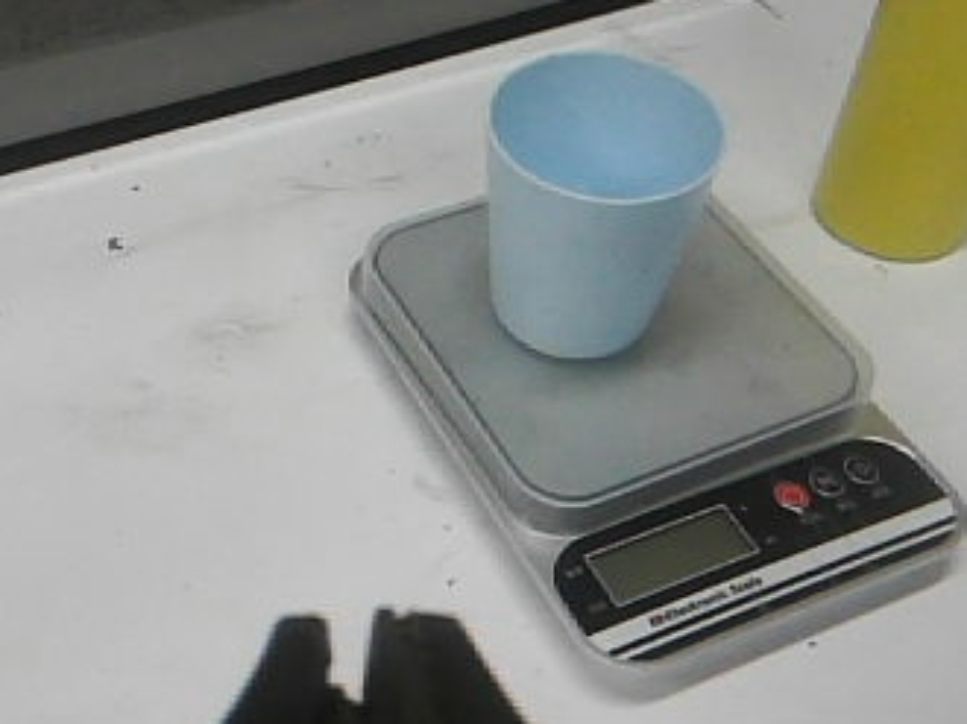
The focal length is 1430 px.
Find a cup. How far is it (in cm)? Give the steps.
Location: (602, 136)
Edges: (605, 54), (605, 356)
Size in the image = 356 − 54 = 302 px
Physical size ≈ 9.9 cm
Distance = focal length × physical size ÷ size in the image = 1430 × 9.9 ÷ 302 = 46.9 cm
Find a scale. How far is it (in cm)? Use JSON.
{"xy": [707, 493], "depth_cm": 47.4}
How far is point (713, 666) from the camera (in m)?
0.454
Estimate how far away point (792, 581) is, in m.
0.455
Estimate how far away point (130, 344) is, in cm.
54.5
